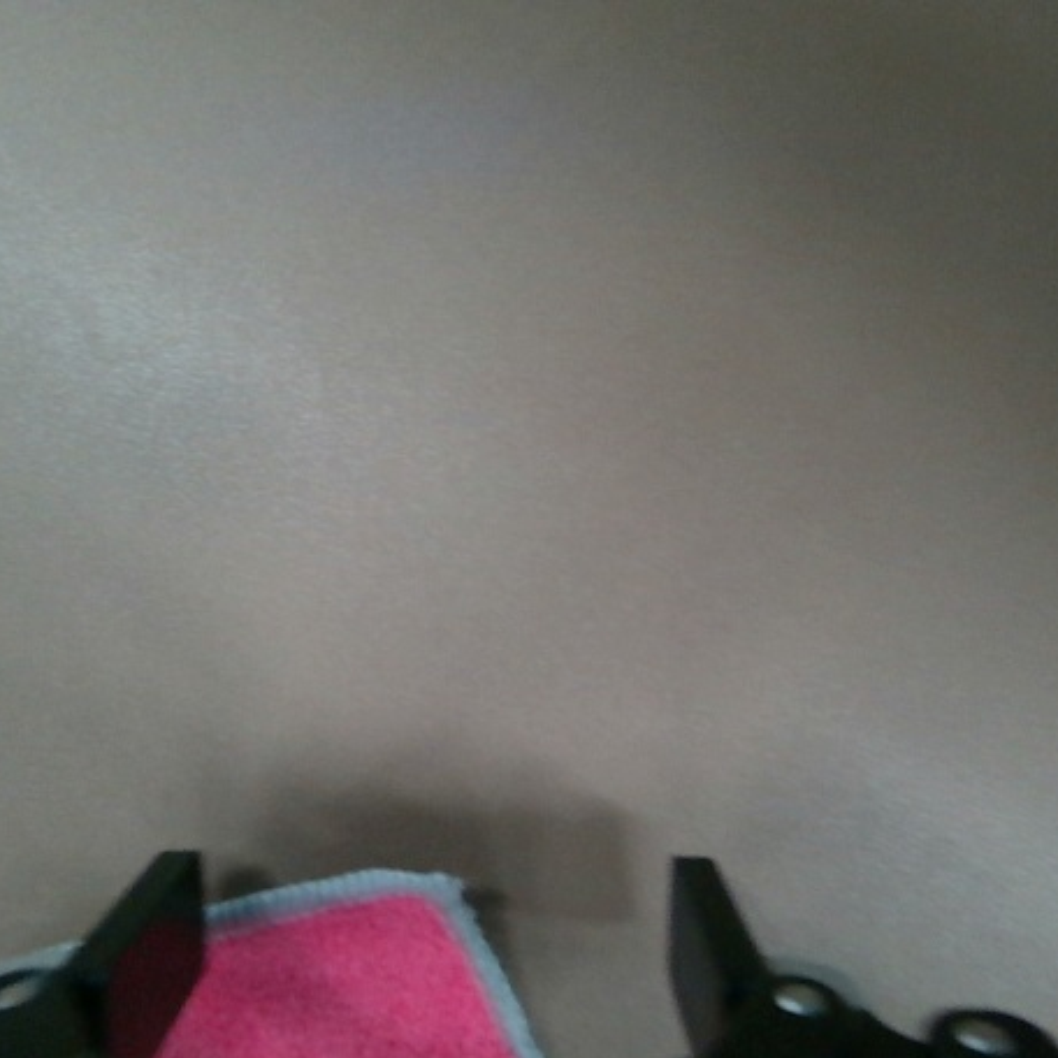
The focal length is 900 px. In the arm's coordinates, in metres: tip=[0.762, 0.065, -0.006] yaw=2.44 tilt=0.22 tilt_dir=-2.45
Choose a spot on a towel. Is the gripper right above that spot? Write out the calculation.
Towel: at (351, 996)
Where the gripper would land: (445, 887)
Offset right in the image ≈ -0.016 m
Offset up in the image ≈ -0.016 m
Image right, in the arm's axes = (cos(yaw), sin(yaw)) = (cos(2.44), sin(2.44)) = (-0.764, 0.645)
Image up, in the arm's axes = (-sin(yaw), cos(yaw)) = (-0.645, -0.764)
Move = offset right · image right + offset up · image up = -0.016 · (-0.764, 0.645) + (-0.016) · (-0.645, -0.764) = (0.023, 0.002) m
Goal = tip + move = (0.762, 0.065) + (0.023, 0.002) = (0.785, 0.067) m
Distance to move = √(0.023² + 0.002²) = 0.023 m
Lined up (within 0.02 m)? 0.023 ≥ 0.02, so no
